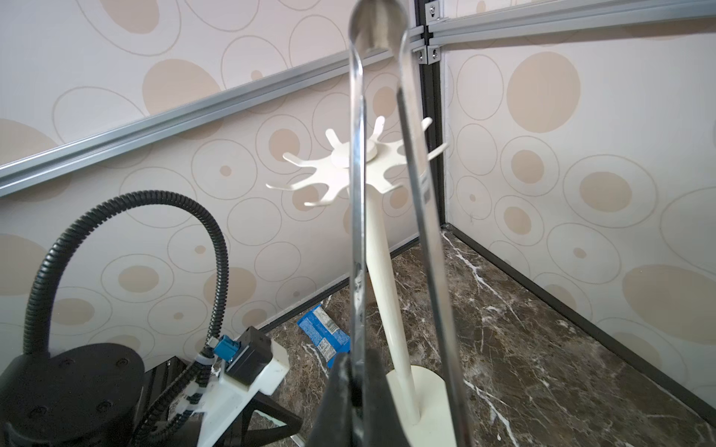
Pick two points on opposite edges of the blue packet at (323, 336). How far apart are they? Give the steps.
Real span ≈ 5.7 cm
Opposite edges: (314, 344), (336, 325)
Span in the image = √((336 − 314)² + (344 − 325)²) = 29 px
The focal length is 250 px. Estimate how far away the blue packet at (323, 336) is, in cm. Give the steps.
Distance = focal length × real span / span in the image = 250 × 5.7 / 29 = 49.1 cm
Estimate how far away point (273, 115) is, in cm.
44.4
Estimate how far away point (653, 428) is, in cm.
31.5
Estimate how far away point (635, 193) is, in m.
0.32
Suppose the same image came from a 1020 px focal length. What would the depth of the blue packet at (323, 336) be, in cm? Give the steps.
Distance = focal length × real span / span in the image = 1020 × 5.7 / 29 = 200.5 cm
